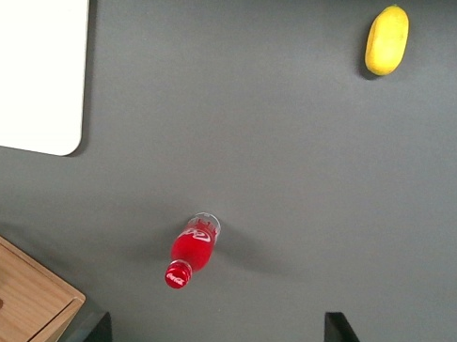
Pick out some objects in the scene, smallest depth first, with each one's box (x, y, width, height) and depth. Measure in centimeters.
- red soda bottle: [165, 212, 55, 77], 46.2 cm
- yellow mango: [365, 5, 44, 71], 47.0 cm

